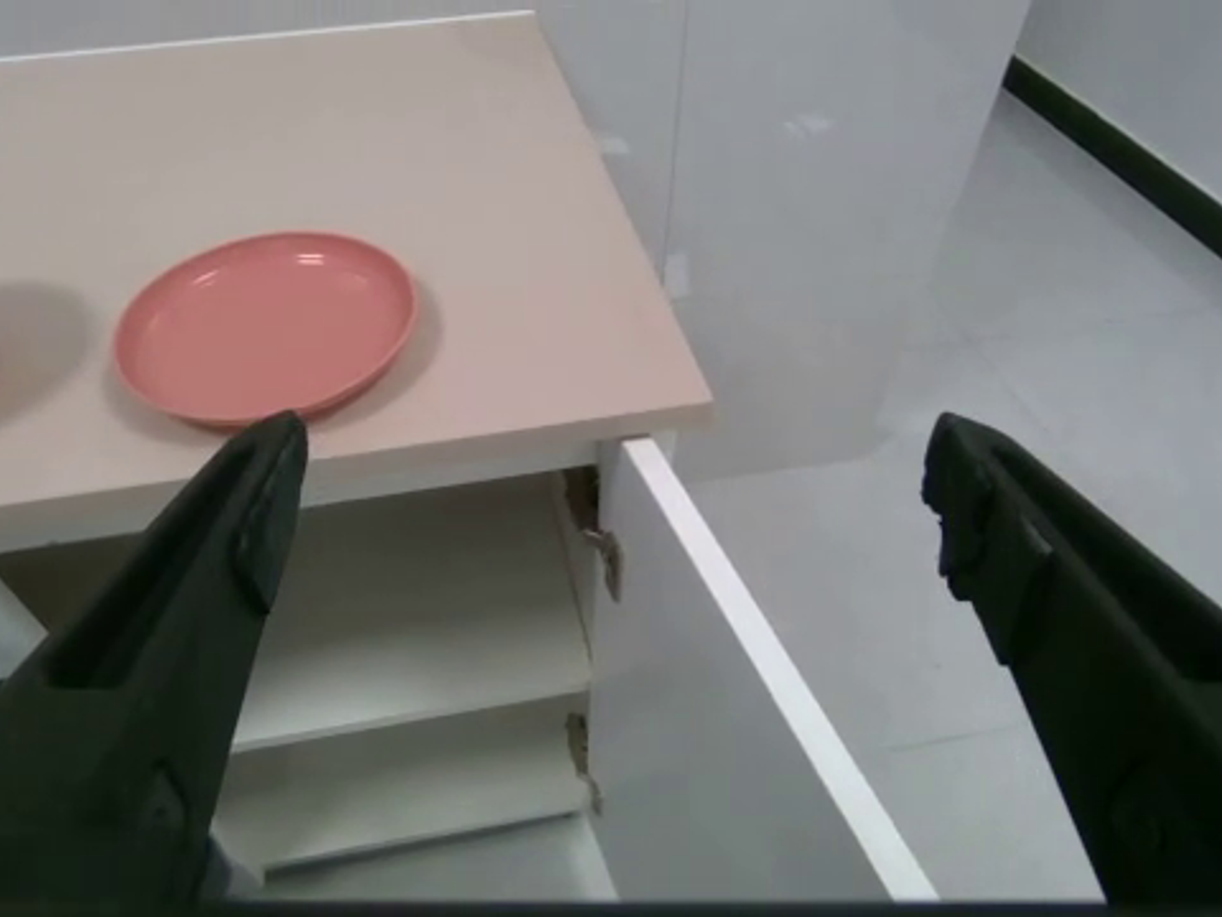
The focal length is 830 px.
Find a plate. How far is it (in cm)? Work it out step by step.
Pixel: (263, 322)
Endpoints: (116, 353), (418, 306)
Span in the image = √((418 − 116)² + (353 − 306)²) = 306 px
Real span ≈ 16.8 cm
Depth = focal length × real span ÷ span in the image = 830 × 16.8 ÷ 306 = 45.6 cm
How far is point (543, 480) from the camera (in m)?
0.861
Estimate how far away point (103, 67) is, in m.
0.769
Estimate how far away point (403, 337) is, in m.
0.451
